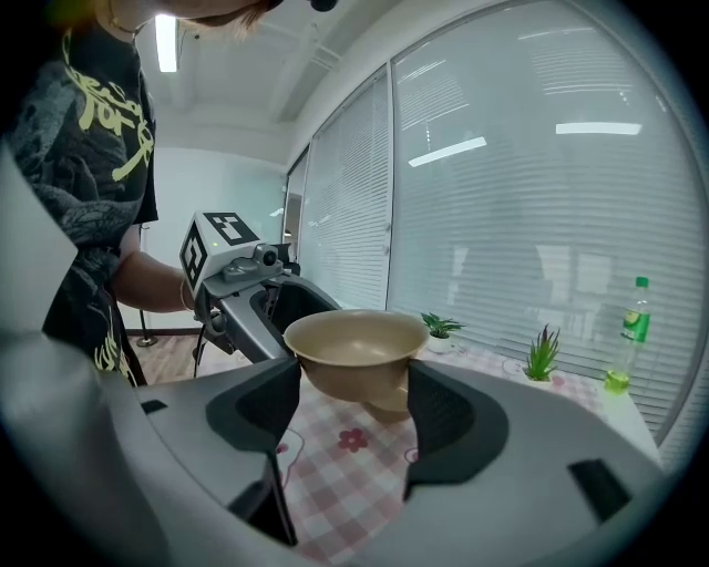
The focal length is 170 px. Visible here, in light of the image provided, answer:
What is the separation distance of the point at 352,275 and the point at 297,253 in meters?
0.94

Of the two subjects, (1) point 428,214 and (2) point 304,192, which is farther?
(2) point 304,192

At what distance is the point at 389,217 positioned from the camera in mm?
676

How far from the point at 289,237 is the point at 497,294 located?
7.554 feet

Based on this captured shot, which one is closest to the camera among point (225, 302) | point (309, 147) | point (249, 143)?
point (225, 302)

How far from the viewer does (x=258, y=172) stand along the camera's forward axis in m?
1.91

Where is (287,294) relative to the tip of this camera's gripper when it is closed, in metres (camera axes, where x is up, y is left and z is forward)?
(0.035, 0.081, 0.102)

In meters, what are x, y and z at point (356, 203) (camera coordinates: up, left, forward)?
(0.429, -0.007, 0.874)

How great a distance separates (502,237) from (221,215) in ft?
2.00

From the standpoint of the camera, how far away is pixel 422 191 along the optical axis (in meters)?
0.56

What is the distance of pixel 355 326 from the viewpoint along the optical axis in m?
0.14

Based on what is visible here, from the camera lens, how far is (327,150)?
1.17 m

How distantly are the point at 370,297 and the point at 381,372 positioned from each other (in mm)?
702

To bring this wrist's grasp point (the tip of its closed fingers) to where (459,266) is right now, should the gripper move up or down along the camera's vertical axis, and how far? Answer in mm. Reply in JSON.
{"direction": "up", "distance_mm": 98}

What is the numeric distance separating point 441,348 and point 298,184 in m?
2.30

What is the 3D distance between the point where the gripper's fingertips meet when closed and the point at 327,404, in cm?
17.9

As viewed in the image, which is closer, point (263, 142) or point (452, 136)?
point (452, 136)

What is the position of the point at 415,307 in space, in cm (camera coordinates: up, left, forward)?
(-10.1, -23.0, 60.2)

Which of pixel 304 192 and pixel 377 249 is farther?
pixel 304 192

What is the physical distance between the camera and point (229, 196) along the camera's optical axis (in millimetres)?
1763

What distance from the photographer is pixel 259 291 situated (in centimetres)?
15.9

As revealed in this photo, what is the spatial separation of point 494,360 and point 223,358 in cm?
63.6

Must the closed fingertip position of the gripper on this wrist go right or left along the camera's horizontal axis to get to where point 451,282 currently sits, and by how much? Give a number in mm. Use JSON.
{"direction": "right", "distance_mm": 321}

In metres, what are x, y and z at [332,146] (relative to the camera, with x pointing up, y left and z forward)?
(1.053, 0.173, 1.099)

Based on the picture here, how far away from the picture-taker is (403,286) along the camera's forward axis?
645 millimetres

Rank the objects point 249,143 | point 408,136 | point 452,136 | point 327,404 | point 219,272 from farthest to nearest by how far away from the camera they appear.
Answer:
point 249,143
point 408,136
point 452,136
point 327,404
point 219,272

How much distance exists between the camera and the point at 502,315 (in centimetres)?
37.5
